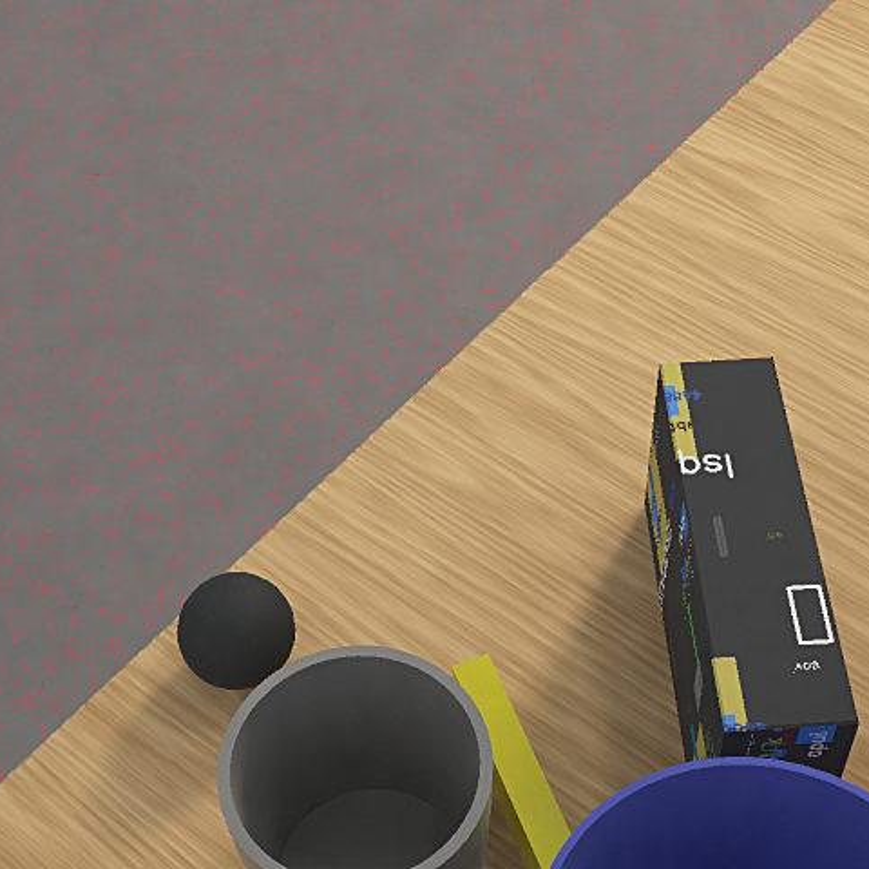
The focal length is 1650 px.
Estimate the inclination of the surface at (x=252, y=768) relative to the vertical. Approx. 3 degrees.
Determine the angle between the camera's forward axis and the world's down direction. Approx. 39 degrees.
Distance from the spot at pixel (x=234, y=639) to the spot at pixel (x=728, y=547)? Approx. 163 mm.
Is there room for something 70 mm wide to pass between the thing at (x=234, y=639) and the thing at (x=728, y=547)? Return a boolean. True
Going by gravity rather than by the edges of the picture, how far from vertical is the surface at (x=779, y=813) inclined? Approx. 1 degree.
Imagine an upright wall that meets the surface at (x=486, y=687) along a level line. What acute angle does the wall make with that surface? Approx. 90 degrees.
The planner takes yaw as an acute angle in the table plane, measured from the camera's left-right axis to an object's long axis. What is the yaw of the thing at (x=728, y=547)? Approx. 87 degrees.
